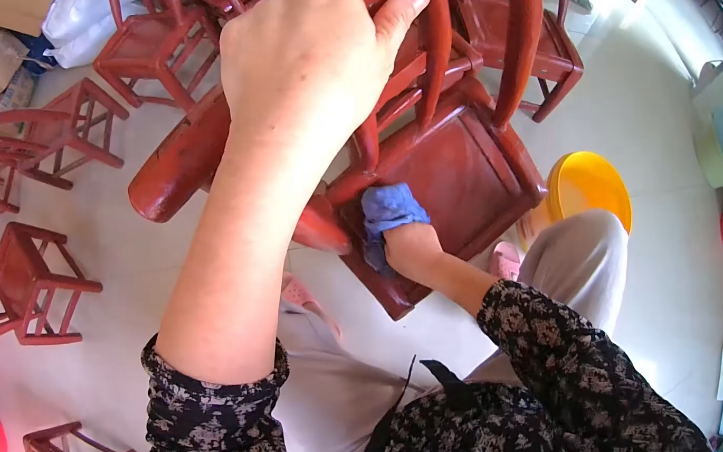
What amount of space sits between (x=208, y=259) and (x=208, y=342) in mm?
43

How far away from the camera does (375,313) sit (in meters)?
0.866

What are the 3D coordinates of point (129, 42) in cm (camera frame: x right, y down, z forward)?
(-78.9, -68.3, 79.9)

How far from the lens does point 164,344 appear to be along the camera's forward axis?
0.148m

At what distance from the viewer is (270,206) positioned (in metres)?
0.133

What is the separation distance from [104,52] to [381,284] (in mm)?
1166

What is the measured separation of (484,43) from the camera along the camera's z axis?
662mm

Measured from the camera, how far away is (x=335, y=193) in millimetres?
507

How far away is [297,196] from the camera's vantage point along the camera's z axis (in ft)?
0.466

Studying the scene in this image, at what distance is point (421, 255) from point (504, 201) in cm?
22.1

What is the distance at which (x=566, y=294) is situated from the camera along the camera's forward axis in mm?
398

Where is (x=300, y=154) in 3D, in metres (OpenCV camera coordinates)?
(-0.025, -0.030, 0.132)

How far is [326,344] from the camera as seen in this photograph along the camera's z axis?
486 mm

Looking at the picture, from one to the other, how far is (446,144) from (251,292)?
0.458m

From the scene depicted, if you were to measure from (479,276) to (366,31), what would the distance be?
13.23 inches

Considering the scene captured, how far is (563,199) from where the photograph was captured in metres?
0.625

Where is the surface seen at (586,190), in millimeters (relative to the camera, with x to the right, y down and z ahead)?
(525, -89, 618)
